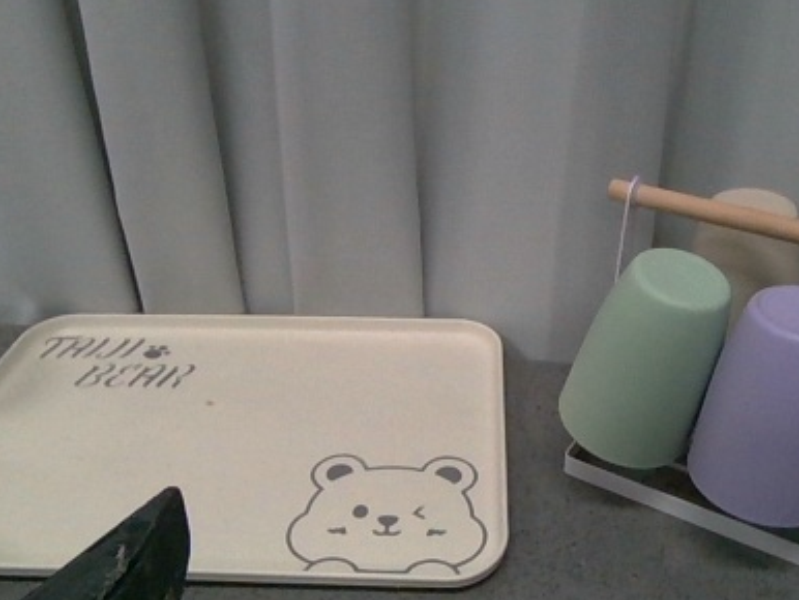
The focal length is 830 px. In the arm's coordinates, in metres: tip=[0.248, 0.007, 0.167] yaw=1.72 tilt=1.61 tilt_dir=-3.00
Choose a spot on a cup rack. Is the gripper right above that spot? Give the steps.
Cup rack: at (735, 212)
Spot straight below the gripper: below the picture
Error right in the picture ≈ 0.158 m
Error up in the picture ≈ 0.371 m
Picture right, in the arm's axes = (cos(yaw), sin(yaw)) = (cos(1.72), sin(1.72)) = (-0.149, 0.989)
Picture up, in the arm's axes = (-sin(yaw), cos(yaw)) = (-0.989, -0.149)
Move = error right × picture right + error up × picture up = 0.158 × (-0.149, 0.989) + 0.371 × (-0.989, -0.149) = (-0.390, 0.101) m
New position = tip + move = (0.248, 0.007) + (-0.390, 0.101) = (-0.142, 0.108) m
Length of the move = √((-0.390)² + 0.101²) = 0.403 m
Lined up (within 0.02 m)? 0.403 ≥ 0.02, so no
